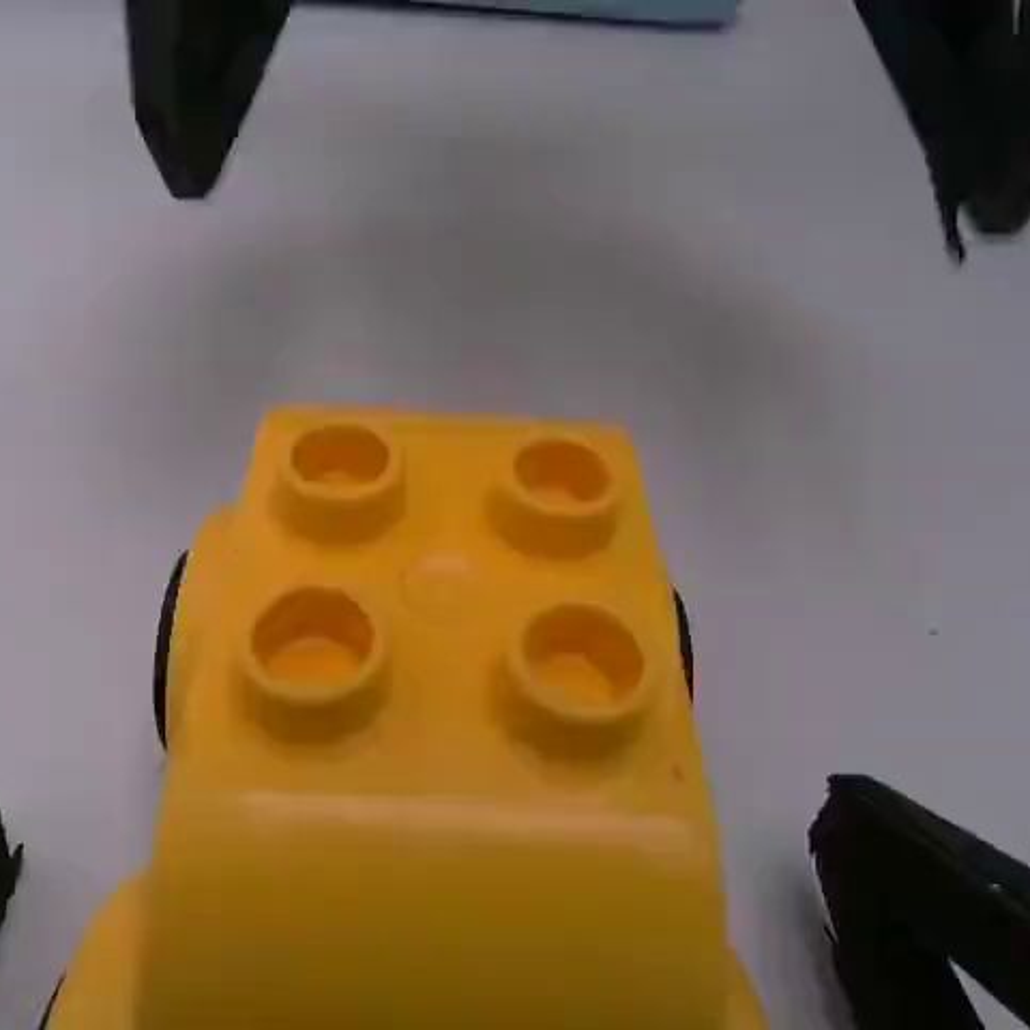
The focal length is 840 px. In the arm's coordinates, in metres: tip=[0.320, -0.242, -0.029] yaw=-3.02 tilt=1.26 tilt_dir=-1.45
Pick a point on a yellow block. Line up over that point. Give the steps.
Yellow block: at (438, 810)
Where the gripper would land: (415, 827)
Gap right in the image ~ 0.001 m
Gap up in the image ~ -0.013 m, ignoring height (the point only appears above the landing spot because of the viewpoint)
Image right, in the arm's axes = (cos(yaw), sin(yaw)) = (cos(-3.02), sin(-3.02)) = (-0.993, -0.121)
Image up, in the arm's axes = (-sin(yaw), cos(yaw)) = (0.121, -0.993)
Move = gap right * image right + gap up * image up = 0.001 * (-0.993, -0.121) + (-0.013) * (0.121, -0.993) = (-0.003, 0.013) m
Goal = tip + move = (0.320, -0.242) + (-0.003, 0.013) = (0.317, -0.229) m
Length of the move = sqrt((-0.003)**2 + 0.013**2) = 0.013 m
Lined up to begin with (within 0.02 m)? 0.013 < 0.02, so yes
